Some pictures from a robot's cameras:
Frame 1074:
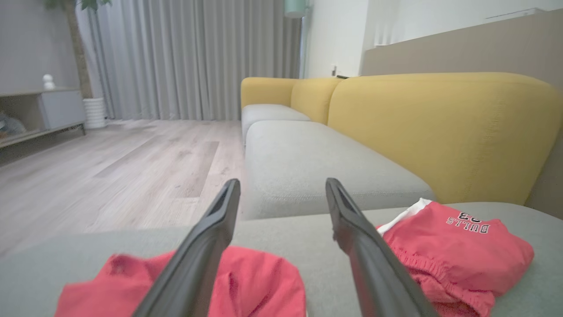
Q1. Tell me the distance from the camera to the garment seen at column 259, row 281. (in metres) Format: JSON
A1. {"answer_m": 0.21}

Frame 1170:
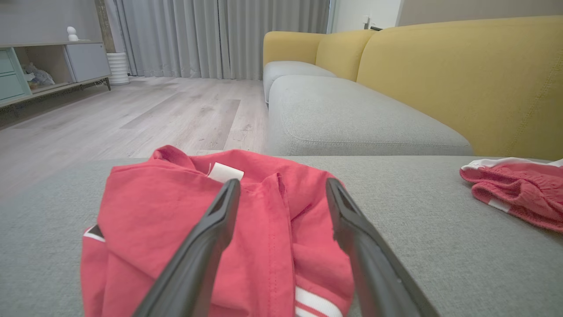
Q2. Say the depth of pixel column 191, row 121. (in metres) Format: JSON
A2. {"answer_m": 1.56}

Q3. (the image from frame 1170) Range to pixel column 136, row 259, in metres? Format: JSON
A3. {"answer_m": 0.12}

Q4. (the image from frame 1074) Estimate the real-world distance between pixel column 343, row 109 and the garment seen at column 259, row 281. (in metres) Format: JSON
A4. {"answer_m": 1.34}

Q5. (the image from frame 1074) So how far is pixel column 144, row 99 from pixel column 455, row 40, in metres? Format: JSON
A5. {"answer_m": 3.62}

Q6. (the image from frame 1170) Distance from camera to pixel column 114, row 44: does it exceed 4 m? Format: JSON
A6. {"answer": false}

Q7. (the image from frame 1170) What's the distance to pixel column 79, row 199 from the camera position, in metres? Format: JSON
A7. {"answer_m": 0.25}

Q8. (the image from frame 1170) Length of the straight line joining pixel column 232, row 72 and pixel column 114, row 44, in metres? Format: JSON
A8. {"answer_m": 1.50}

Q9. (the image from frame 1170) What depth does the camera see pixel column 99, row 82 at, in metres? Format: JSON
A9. {"answer_m": 2.48}

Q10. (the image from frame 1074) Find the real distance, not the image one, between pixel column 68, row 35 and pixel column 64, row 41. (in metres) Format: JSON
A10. {"answer_m": 0.09}

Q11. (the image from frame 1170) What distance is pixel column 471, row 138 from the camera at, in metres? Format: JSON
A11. {"answer_m": 0.66}

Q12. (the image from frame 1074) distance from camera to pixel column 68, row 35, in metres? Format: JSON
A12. {"answer_m": 2.30}

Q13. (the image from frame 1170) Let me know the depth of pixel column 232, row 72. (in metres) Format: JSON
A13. {"answer_m": 3.29}

